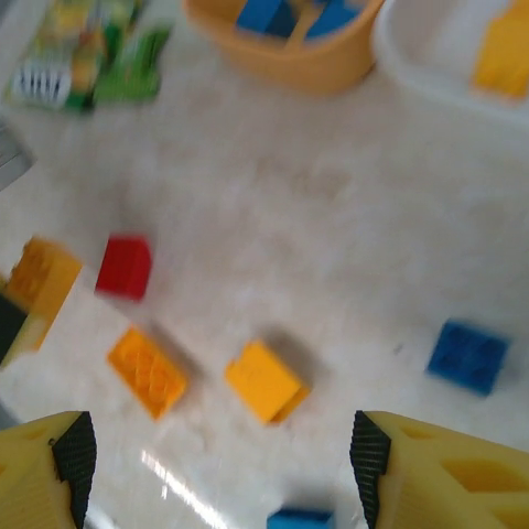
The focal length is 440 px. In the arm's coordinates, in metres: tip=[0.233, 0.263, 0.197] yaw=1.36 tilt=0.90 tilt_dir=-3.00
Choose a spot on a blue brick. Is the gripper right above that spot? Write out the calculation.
Blue brick: pixel (467, 355)
Spot straight below the gripper: (351, 435)
Error right in the image ≈ 0.068 m
Error up in the image ≈ 0.038 m
Image right, in the arm's axes = (cos(yaw), sin(yaw)) = (cos(1.36), sin(1.36)) = (0.209, 0.978)
Image up, in the arm's axes = (-sin(yaw), cos(yaw)) = (-0.978, 0.209)
Move = error right × image right + error up × image up = 0.068 × (0.209, 0.978) + 0.038 × (-0.978, 0.209) = (-0.023, 0.074) m
Goal = tip + move = (0.233, 0.263) + (-0.023, 0.074) = (0.210, 0.337) m
Length of the move = √((-0.023)² + 0.074²) = 0.077 m
Lined up (within 0.02 m)? 0.077 ≥ 0.02, so no
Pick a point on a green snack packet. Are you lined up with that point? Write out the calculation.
Green snack packet: pixel (131, 79)
Spot straight below the gripper: (351, 435)
Error right in the image ≈ -0.164 m
Error up in the image ≈ 0.316 m
Image right, in the arm's axes = (cos(yaw), sin(yaw)) = (cos(1.36), sin(1.36)) = (0.209, 0.978)
Image up, in the arm's axes = (-sin(yaw), cos(yaw)) = (-0.978, 0.209)
Move = error right × image right + error up × image up = -0.164 × (0.209, 0.978) + 0.316 × (-0.978, 0.209) = (-0.343, -0.094) m
Goal = tip + move = (0.233, 0.263) + (-0.343, -0.094) = (-0.110, 0.169) m
Length of the move = √((-0.343)² + (-0.094)²) = 0.356 m
Lined up (within 0.02 m)? 0.356 ≥ 0.02, so no
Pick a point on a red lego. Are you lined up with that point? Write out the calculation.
Red lego: pixel (127, 263)
Spot straight below the gripper: (351, 435)
Error right in the image ≈ -0.147 m
Error up in the image ≈ 0.123 m
Image right, in the arm's axes = (cos(yaw), sin(yaw)) = (cos(1.36), sin(1.36)) = (0.209, 0.978)
Image up, in the arm's axes = (-sin(yaw), cos(yaw)) = (-0.978, 0.209)
Move = error right × image right + error up × image up = -0.147 × (0.209, 0.978) + 0.123 × (-0.978, 0.209) = (-0.151, -0.118) m
Goal = tip + move = (0.233, 0.263) + (-0.151, -0.118) = (0.082, 0.145) m
Length of the move = √((-0.151)² + (-0.118)²) = 0.192 m
Lined up (within 0.02 m)? 0.192 ≥ 0.02, so no
